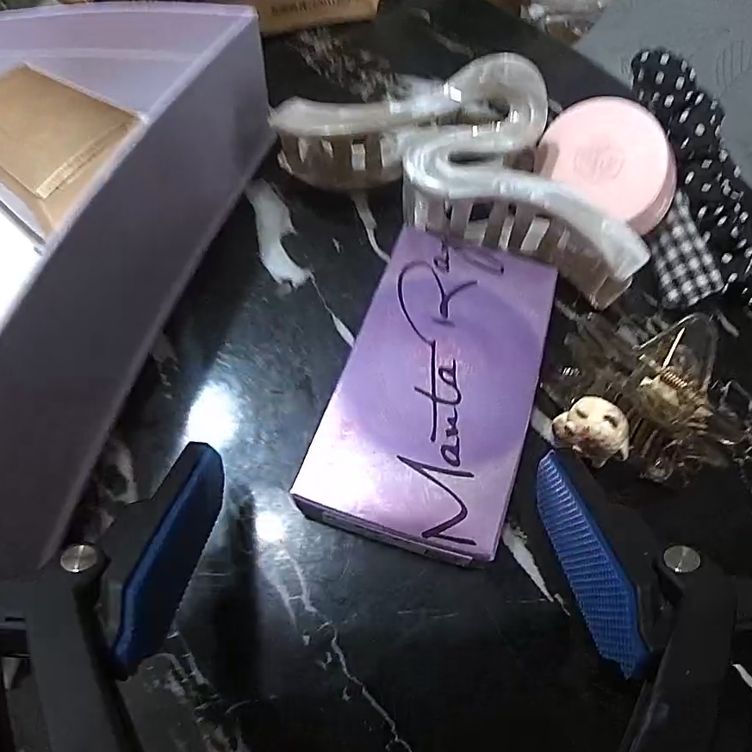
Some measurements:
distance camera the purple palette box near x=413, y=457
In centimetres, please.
Roughly 12.3 cm from the viewpoint.

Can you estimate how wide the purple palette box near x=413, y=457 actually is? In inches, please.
That'd be about 1.9 in.

